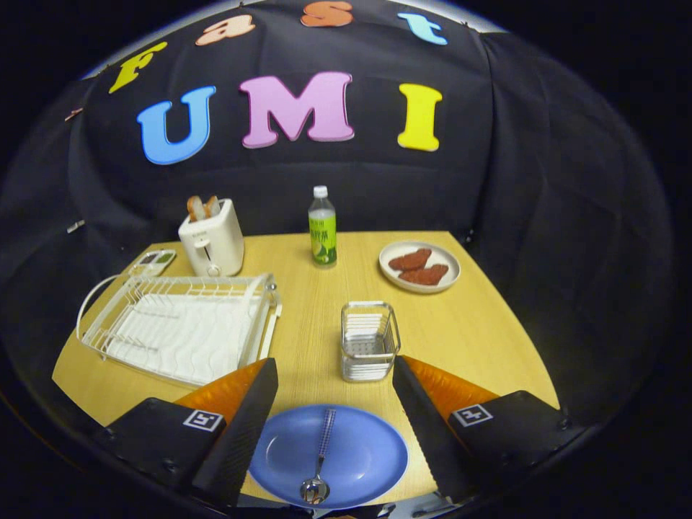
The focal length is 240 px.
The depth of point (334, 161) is 0.68 m.
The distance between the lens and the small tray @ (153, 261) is 0.57 m.
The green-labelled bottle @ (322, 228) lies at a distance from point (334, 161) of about 0.34 m.
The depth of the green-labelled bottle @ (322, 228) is 0.49 m.
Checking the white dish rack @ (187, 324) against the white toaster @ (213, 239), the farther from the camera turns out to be the white toaster.
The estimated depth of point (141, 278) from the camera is 0.42 m.
